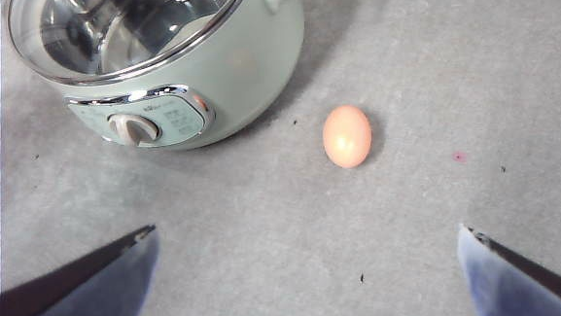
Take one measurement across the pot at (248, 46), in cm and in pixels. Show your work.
Actual size: about 25.0 cm
Edges: (9, 35), (302, 35)
Size in pixels = 302 - 9 = 293 px
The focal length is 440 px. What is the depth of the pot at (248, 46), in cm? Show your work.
Distance = focal length * actual size / size in pixels = 440 * 25.0 / 293 = 37.5 cm
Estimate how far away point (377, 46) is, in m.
0.45
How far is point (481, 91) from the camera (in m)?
0.40
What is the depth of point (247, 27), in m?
0.34
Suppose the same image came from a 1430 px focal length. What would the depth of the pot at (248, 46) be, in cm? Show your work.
Distance = focal length * actual size / size in pixels = 1430 * 25.0 / 293 = 122.0 cm
